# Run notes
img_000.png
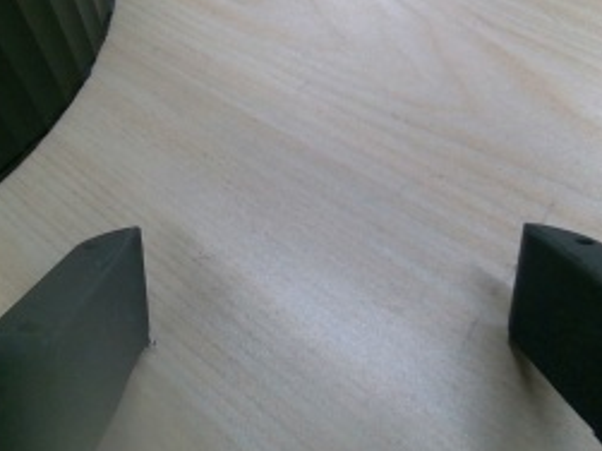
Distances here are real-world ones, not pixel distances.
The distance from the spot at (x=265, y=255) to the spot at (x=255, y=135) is 1.3 inches.
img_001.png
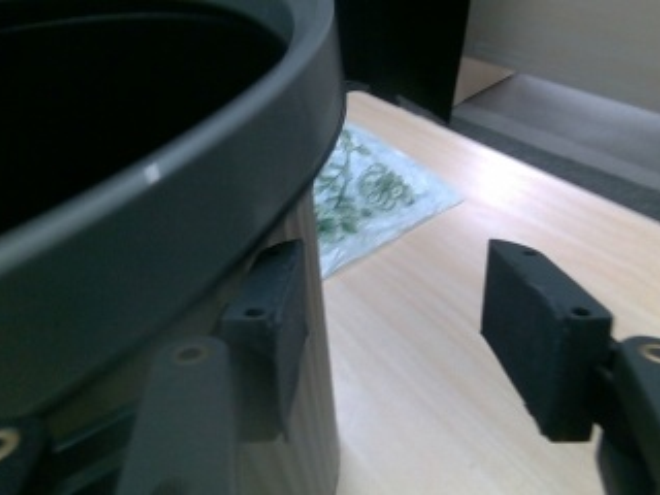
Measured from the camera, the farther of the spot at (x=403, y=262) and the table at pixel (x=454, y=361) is the spot at (x=403, y=262).
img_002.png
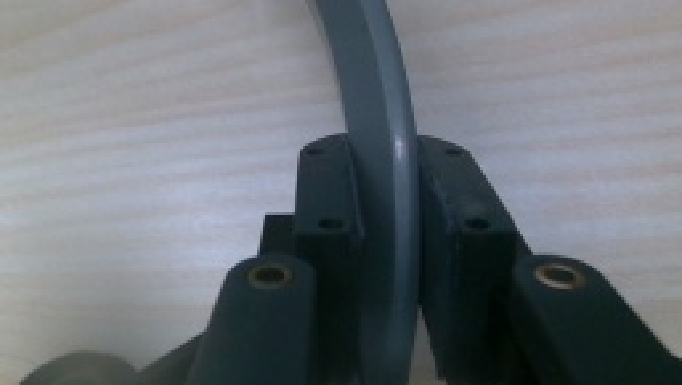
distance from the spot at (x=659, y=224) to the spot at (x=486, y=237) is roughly 3.0 inches
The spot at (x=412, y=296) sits 3.6 inches from the camera.
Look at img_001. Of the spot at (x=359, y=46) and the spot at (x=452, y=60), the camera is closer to the spot at (x=452, y=60).
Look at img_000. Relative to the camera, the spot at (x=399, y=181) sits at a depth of 4.9 inches.
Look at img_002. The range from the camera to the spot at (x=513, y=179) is 5.5 inches.
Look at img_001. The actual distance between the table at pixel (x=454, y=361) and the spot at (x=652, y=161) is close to 65.1 inches.
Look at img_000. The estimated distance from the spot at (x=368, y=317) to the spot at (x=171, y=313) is 1.6 inches.
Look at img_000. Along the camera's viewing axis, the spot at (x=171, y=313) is 4.3 inches out.
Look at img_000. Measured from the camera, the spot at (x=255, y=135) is 5.2 inches away.
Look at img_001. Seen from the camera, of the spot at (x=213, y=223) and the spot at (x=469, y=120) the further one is the spot at (x=469, y=120).
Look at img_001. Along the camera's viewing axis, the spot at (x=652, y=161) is 60.8 inches out.
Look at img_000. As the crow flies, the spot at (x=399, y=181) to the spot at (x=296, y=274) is 1.3 inches.
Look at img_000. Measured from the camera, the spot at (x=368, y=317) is 4.3 inches away.
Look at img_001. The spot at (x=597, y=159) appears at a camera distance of 62.8 inches.
